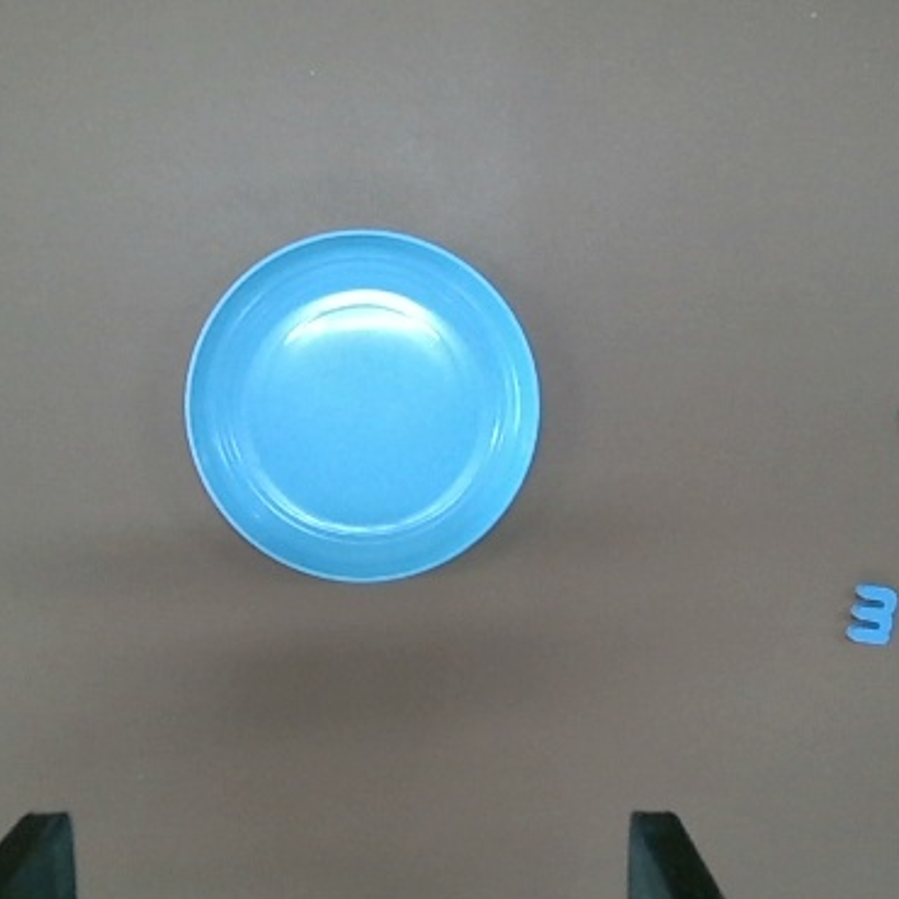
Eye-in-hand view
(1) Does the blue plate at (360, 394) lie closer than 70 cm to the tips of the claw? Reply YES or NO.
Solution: YES
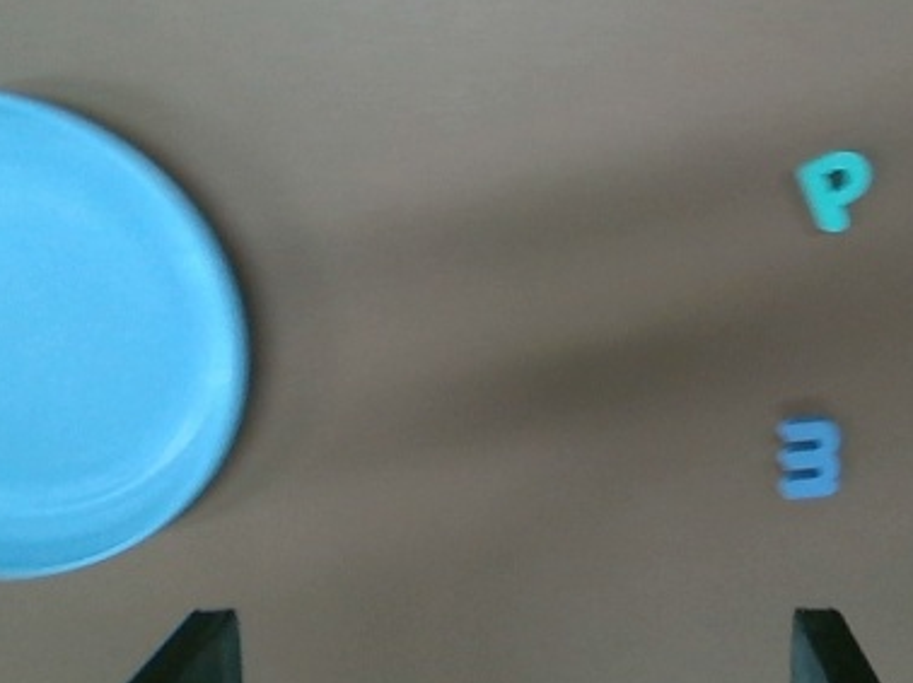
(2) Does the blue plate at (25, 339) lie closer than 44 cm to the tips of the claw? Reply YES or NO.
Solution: YES
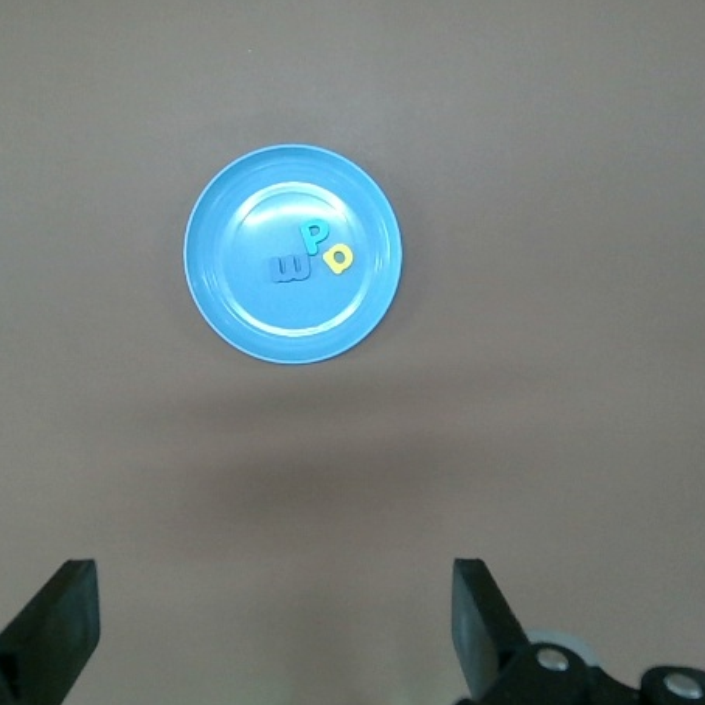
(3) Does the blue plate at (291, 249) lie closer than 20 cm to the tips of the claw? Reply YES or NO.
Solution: NO
